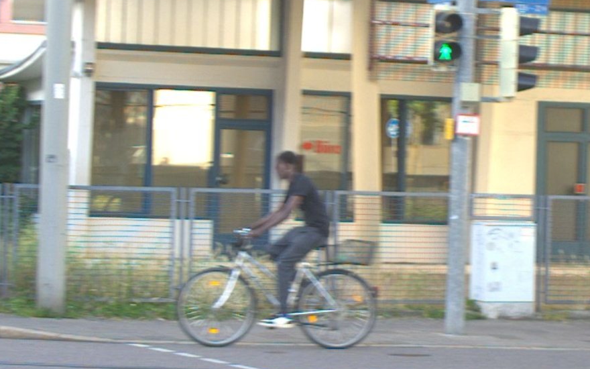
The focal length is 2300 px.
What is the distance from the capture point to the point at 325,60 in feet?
118

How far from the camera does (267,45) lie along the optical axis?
3558 centimetres

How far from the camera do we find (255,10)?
116 feet

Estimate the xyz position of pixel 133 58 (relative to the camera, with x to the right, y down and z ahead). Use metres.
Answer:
(-2.47, -1.90, 35.04)

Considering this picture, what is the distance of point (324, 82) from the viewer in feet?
119

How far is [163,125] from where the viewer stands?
35325 millimetres

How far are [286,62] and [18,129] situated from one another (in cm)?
436

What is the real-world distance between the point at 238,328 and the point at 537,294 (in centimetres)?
506

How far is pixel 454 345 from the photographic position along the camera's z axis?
69.6 feet

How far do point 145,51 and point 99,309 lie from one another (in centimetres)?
1229

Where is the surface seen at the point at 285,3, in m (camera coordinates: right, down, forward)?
(-0.14, -2.78, 35.60)

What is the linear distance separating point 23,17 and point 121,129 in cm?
516

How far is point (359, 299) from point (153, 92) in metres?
18.4

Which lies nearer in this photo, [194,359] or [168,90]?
[194,359]

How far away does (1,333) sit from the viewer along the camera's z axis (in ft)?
68.4

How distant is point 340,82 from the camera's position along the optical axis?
1428 inches

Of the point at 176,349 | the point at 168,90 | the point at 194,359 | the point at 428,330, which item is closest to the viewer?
the point at 194,359

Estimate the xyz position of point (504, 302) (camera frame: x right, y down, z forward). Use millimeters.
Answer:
(2197, 1226, 24180)

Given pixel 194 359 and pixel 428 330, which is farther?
pixel 428 330

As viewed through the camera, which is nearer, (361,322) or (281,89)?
(361,322)

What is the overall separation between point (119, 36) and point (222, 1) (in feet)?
5.70

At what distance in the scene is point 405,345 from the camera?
20958 mm

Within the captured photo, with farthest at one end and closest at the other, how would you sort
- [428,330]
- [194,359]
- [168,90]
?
1. [168,90]
2. [428,330]
3. [194,359]
